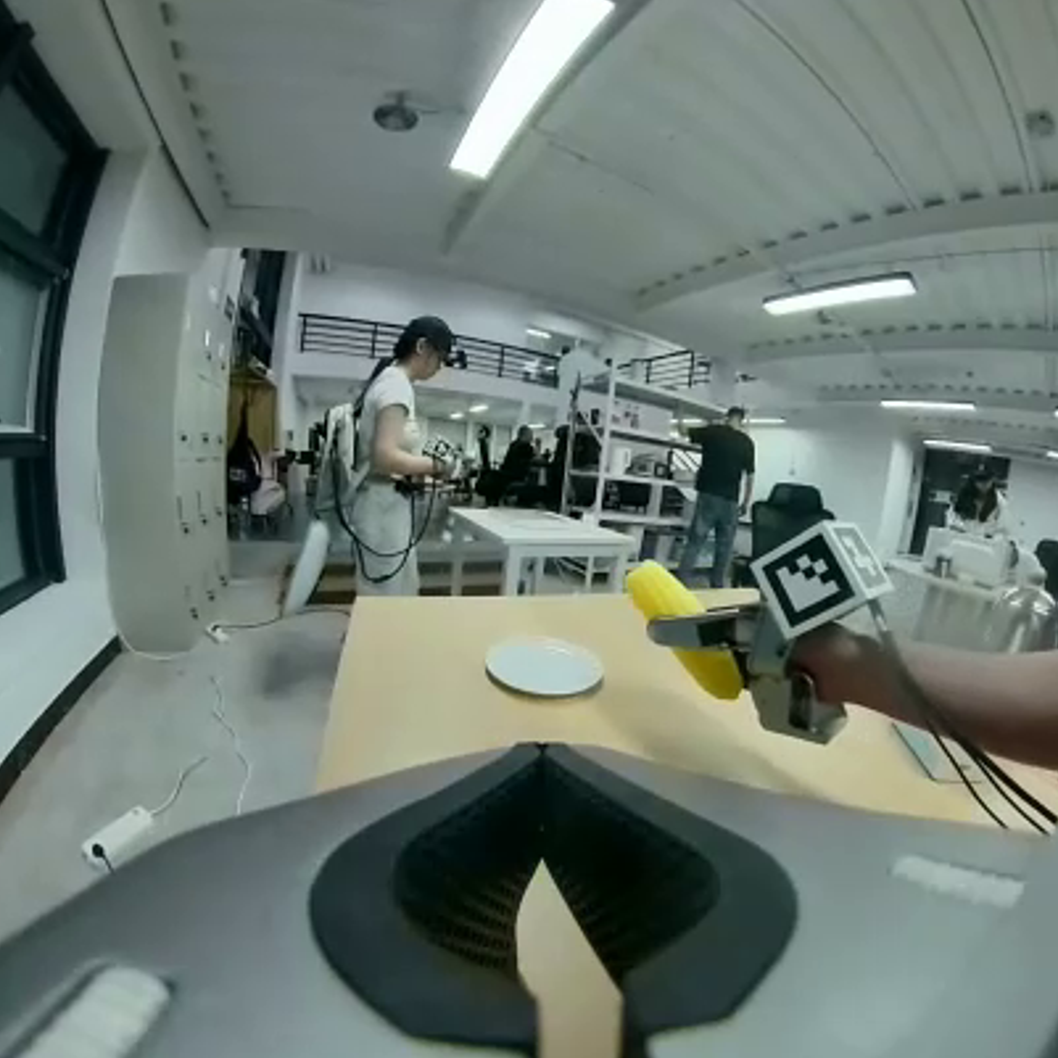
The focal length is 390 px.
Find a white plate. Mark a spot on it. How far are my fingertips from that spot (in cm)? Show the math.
Where the fingertips would meet: at (561, 737), depth ≈ 11.0 cm
White plate: at (547, 666), depth ≈ 49.9 cm
Forward = object depth - fingertip depth = 49.9 - 11.0 = 38.9 cm
Right of the fingertips ≈ 0.9 cm
Down from the fingertips ≈ 8.9 cm
Total distance = √(forward² + right² + down²) = √(38.9² + 0.9² + 8.9²) = 39.9 cm
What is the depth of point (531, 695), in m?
0.446
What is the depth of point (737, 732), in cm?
39.0
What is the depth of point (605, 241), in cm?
254.4
